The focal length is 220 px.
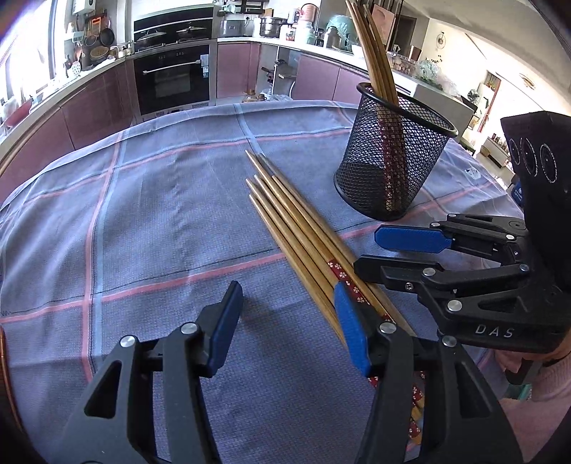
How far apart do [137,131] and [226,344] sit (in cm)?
28.4

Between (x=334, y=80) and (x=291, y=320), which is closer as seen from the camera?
(x=291, y=320)

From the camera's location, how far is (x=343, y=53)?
728mm

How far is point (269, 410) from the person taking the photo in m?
0.085

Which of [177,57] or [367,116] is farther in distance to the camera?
[177,57]

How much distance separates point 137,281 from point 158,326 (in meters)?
0.035

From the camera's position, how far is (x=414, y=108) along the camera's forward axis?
16.1 cm

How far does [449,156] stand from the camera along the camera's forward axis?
1.003 ft

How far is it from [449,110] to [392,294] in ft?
3.120

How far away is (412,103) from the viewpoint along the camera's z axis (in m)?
0.160

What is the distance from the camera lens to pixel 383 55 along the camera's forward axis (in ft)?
0.443

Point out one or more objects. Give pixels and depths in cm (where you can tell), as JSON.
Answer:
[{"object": "blue checked tablecloth", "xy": [161, 221], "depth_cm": 14.8}, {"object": "oven", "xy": [171, 79], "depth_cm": 152.0}, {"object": "black mesh holder", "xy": [393, 157]}]

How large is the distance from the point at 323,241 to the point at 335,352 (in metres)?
0.076

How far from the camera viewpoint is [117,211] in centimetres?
14.6

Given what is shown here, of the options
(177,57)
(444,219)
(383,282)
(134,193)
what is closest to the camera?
(383,282)

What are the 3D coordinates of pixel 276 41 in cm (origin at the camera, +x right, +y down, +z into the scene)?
(-8.1, -136.0, 114.4)

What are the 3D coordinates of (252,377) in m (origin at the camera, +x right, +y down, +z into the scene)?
(-0.019, 0.077, 0.096)

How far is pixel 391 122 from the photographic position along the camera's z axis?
4.90 inches
